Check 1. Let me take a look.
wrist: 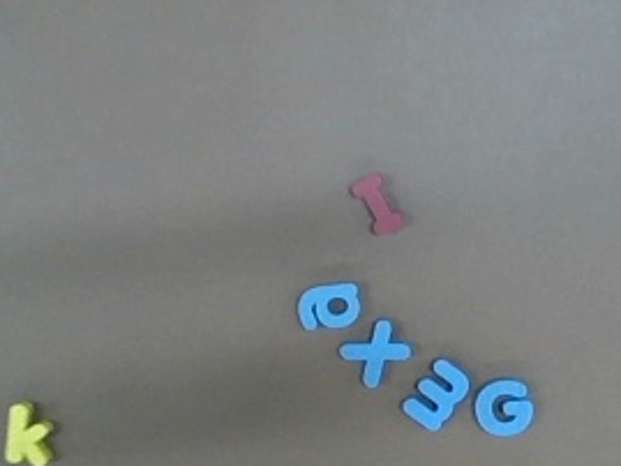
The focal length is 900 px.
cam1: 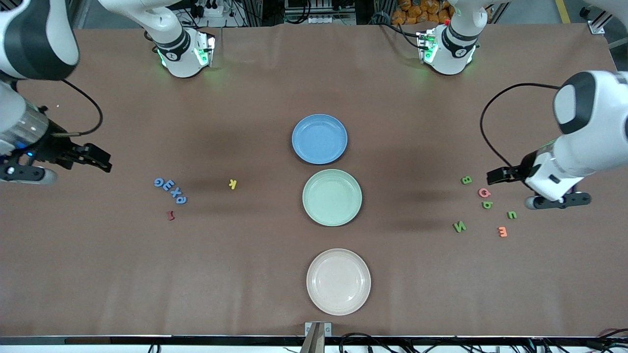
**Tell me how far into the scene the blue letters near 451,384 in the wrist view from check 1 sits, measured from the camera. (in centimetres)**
49.0 cm

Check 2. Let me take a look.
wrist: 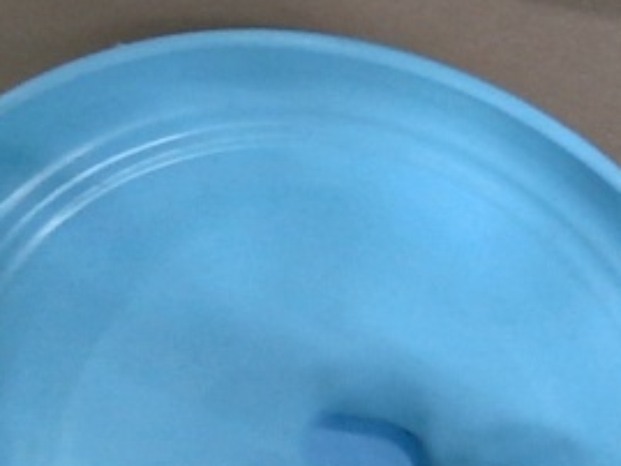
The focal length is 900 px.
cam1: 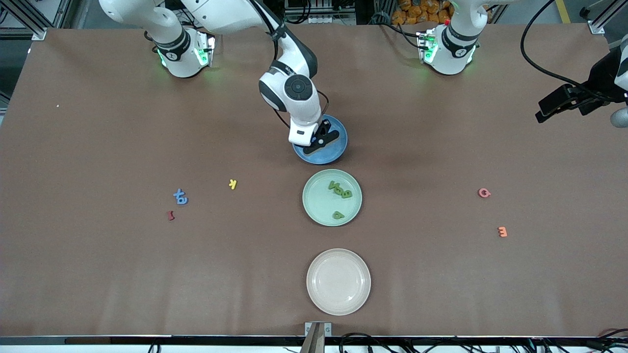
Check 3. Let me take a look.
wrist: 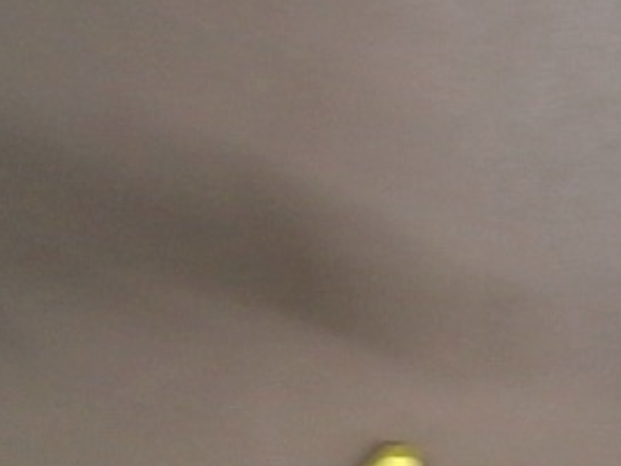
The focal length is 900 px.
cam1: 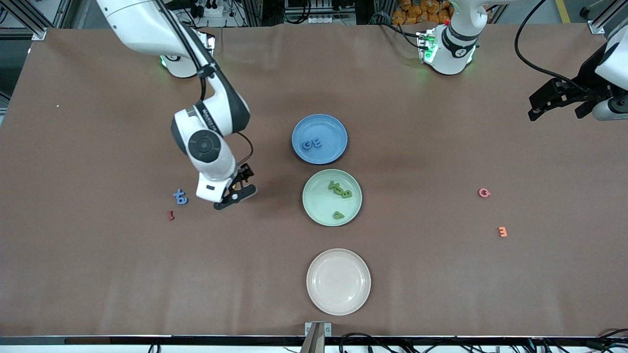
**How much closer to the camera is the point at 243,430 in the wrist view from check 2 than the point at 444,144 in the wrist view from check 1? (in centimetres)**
28.3 cm

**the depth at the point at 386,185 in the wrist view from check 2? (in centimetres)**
18.0 cm

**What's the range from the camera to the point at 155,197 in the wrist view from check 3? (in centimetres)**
24.4 cm

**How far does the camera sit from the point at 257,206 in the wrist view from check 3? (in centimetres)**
24.2 cm

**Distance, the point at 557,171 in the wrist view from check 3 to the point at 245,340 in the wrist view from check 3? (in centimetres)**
9.7 cm

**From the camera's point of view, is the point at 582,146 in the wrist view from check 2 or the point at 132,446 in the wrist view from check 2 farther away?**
The point at 132,446 in the wrist view from check 2

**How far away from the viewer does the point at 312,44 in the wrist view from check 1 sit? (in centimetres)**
48.3 cm

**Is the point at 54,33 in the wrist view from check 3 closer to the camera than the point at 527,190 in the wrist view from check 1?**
Yes

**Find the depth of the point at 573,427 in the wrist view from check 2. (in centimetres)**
17.9 cm

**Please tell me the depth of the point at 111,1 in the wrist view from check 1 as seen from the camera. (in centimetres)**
49.5 cm

